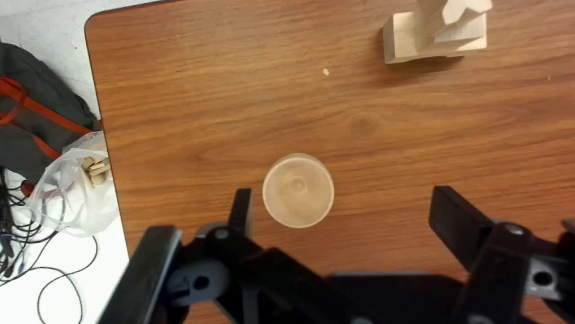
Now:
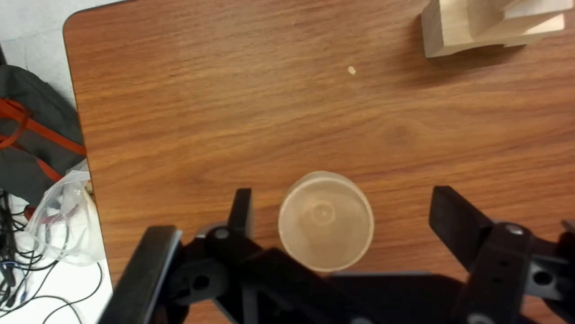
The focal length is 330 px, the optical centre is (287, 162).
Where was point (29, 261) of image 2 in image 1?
[26, 234]
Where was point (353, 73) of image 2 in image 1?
[327, 74]
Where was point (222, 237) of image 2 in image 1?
on the gripper
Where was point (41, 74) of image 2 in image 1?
[36, 52]
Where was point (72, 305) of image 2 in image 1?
[69, 276]
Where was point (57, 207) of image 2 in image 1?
[54, 183]
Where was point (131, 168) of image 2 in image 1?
[143, 147]
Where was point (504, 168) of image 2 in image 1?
[442, 154]
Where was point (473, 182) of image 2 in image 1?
[418, 164]
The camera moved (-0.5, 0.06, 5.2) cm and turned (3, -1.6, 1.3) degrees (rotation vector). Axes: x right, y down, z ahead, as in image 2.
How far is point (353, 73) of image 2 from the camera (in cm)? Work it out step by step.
In image 1: (327, 74)
Lens distortion: small
With the camera's turn undone = (327, 74) rotated by (-3, 1.6, -1.3) degrees = (334, 91)
Disparity in x = 334 - 353 = -19 px
Pixels from centre = 334 - 287 = 47 px
Depth = (focal length × move right - pixels from centre × move ahead) / disparity = (330 × (-0.5) - 47 × 5.2) / (-19) = (-165 - 244.4) / (-19) = -409.4 / (-19) = 21.5 cm
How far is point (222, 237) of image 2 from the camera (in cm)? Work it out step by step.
In image 1: it moves with the camera, so can't triangulate
Depth by eye ≈ 11.1 cm
